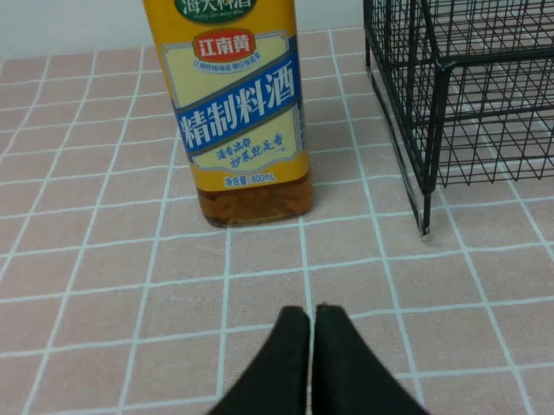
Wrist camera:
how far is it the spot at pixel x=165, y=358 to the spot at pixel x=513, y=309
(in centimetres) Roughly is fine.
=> Roughly 19 cm in a straight line.
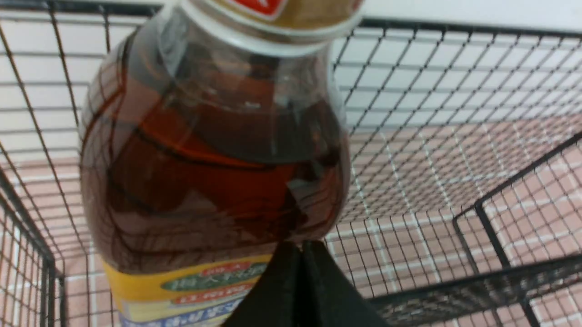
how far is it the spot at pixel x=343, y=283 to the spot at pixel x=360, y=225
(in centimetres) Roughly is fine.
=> Roughly 31 cm in a straight line.
